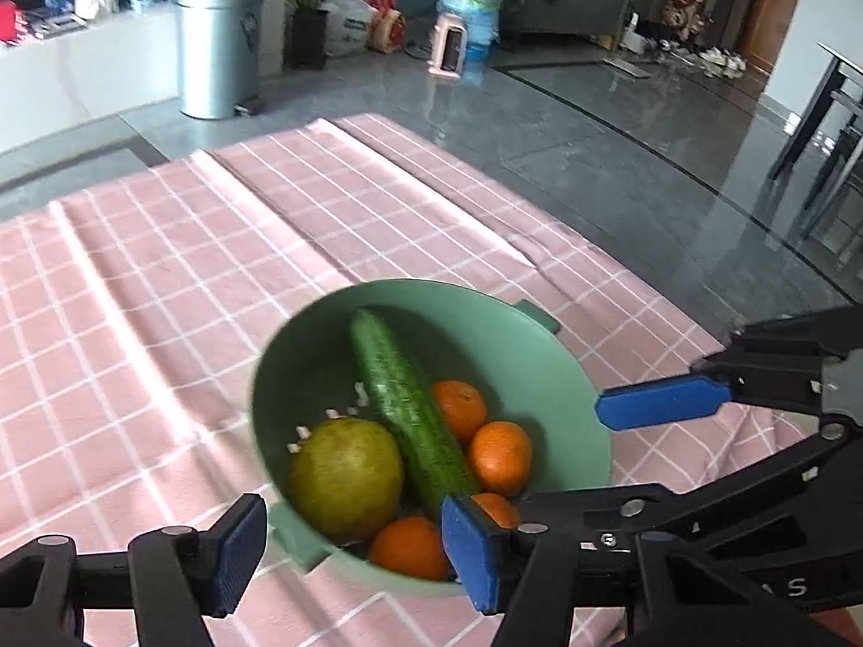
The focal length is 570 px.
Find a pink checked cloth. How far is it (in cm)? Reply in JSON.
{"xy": [55, 372], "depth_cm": 37.4}
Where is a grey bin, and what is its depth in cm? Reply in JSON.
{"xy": [217, 14], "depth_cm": 129.7}
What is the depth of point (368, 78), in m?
1.895
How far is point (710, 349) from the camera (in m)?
0.473
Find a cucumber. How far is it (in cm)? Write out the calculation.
Position in the image: (436, 468)
Edge pixels: (384, 424), (433, 399)
Apparent size = sqrt((433 - 384)^2 + (424 - 399)^2) = 55 px
True size: about 3.1 cm
Distance = focal length * true size / apparent size = 570 * 3.1 / 55 = 32.1 cm
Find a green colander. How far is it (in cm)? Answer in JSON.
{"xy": [458, 334], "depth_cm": 36.9}
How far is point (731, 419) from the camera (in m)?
0.409
